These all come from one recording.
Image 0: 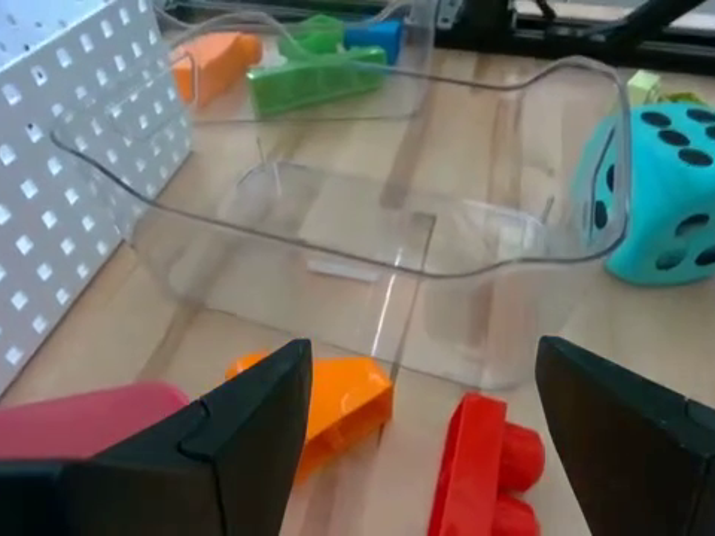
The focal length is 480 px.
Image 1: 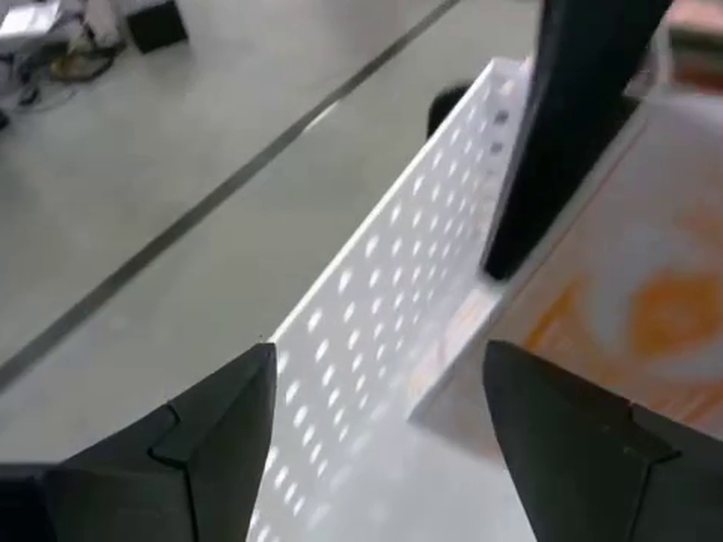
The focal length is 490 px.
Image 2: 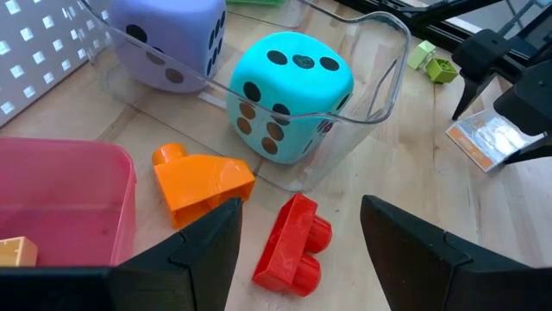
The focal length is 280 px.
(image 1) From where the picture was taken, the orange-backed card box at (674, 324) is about 4.2 inches away.
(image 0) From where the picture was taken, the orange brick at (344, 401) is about 8.2 inches away.
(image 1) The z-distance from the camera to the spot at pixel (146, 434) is 2.5 inches.
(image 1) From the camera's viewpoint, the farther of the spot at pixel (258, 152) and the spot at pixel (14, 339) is the spot at pixel (258, 152).
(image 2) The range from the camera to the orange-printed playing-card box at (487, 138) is 13.3 inches.
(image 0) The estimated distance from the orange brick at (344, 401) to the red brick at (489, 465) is 2.6 inches.
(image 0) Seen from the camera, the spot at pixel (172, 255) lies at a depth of 11.4 inches.
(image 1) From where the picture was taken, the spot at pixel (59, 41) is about 110.4 inches away.
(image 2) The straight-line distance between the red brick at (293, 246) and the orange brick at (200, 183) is 3.0 inches.
